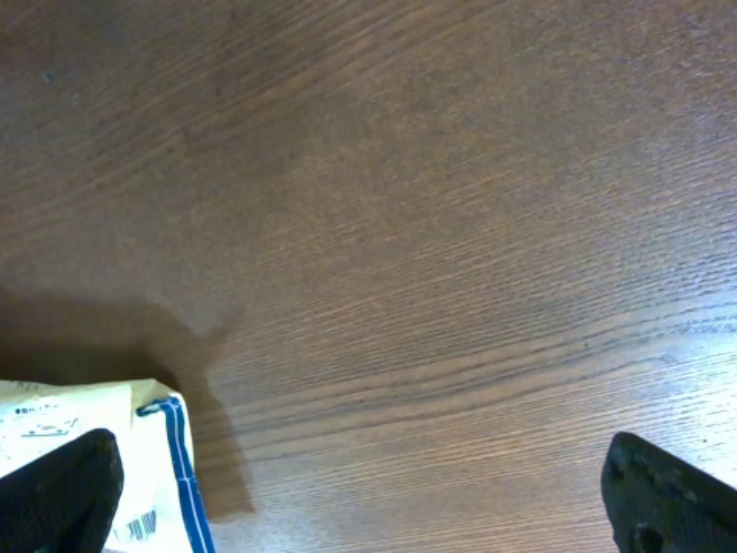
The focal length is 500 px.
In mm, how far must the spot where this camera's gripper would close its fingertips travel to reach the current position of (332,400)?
176

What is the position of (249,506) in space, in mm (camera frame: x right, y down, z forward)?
(-71, 137, 296)

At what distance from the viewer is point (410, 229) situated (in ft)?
0.779

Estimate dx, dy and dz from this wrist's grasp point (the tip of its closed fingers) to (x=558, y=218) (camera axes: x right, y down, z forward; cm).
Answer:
(8.5, -6.0, 12.6)

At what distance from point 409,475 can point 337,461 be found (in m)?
0.040

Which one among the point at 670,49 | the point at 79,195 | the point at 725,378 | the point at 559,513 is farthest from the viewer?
the point at 79,195

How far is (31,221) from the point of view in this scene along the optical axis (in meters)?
0.290

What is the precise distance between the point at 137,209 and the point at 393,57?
15.9cm

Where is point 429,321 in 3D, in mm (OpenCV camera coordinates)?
(30, 22, 245)

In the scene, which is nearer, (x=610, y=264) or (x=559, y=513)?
(x=610, y=264)

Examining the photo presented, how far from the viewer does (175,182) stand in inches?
10.30

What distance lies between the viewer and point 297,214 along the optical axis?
0.818 feet

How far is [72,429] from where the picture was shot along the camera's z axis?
266 millimetres

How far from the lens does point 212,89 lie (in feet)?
0.806

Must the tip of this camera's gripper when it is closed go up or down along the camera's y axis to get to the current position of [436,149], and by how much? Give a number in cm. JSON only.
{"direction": "up", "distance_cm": 9.2}

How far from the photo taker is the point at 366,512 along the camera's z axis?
0.277 meters

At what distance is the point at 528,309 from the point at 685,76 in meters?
0.113

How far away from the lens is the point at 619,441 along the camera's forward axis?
0.300 ft

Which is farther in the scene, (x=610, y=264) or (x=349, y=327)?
(x=349, y=327)

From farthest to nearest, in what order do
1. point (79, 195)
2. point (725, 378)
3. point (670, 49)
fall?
1. point (79, 195)
2. point (725, 378)
3. point (670, 49)

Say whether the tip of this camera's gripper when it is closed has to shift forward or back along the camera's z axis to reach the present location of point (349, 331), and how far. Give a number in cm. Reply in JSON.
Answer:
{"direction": "forward", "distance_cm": 16.1}

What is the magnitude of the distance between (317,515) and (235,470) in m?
0.054

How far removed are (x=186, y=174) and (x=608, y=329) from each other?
0.724 feet

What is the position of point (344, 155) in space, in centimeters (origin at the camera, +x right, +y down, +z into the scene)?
(-1.1, -5.7, 23.7)

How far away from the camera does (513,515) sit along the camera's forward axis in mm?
257

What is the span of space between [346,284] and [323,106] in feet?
0.284

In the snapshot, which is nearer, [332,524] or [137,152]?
[137,152]
